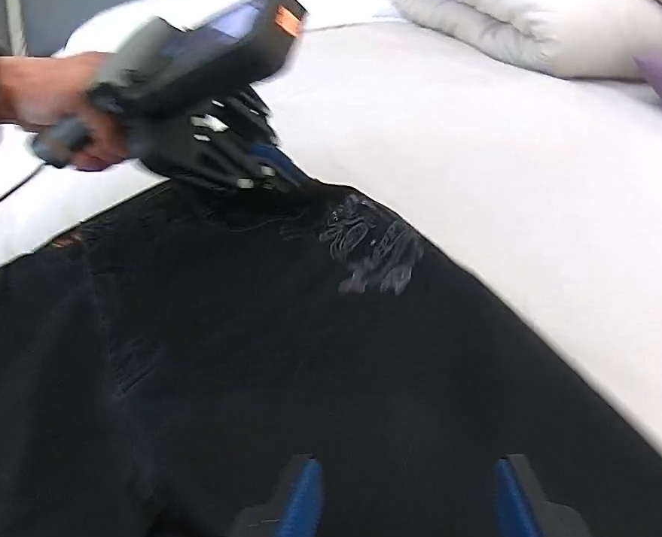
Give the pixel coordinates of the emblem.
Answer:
[374,246]

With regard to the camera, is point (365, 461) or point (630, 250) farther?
point (630, 250)

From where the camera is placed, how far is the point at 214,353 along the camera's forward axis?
0.909 ft

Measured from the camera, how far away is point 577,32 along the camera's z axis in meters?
0.792

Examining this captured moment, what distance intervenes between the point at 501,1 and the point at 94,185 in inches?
35.40

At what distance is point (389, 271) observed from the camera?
31.7 cm

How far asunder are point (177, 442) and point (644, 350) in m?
0.305

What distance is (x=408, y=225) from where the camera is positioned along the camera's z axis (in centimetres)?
36.7

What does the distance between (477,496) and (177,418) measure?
0.550ft

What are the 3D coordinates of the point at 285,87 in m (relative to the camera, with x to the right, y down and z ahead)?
(-0.084, -0.307, 0.749)

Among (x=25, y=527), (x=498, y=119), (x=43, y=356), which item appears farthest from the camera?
(x=498, y=119)

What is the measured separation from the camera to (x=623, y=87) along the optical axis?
0.852 m

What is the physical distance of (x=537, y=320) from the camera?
295mm

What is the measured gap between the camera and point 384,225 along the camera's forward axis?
36.6 cm

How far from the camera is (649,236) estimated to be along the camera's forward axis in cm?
37.9

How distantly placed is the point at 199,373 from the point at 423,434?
5.29 inches

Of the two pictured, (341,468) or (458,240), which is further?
(458,240)

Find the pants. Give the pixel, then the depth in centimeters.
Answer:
(268,389), 25.2 centimeters

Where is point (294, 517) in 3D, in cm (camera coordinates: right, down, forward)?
(-1.0, 5.4, 9.2)
